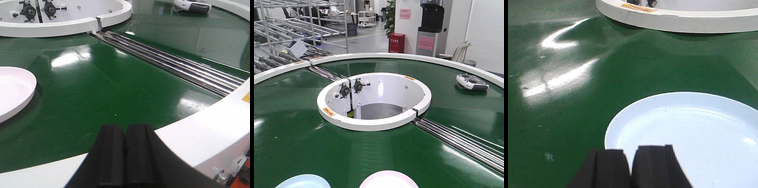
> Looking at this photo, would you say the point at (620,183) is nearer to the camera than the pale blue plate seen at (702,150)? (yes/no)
yes
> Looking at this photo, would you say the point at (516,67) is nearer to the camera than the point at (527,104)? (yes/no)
no
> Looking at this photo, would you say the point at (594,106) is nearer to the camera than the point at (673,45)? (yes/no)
yes
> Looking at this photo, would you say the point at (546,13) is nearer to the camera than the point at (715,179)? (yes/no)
no
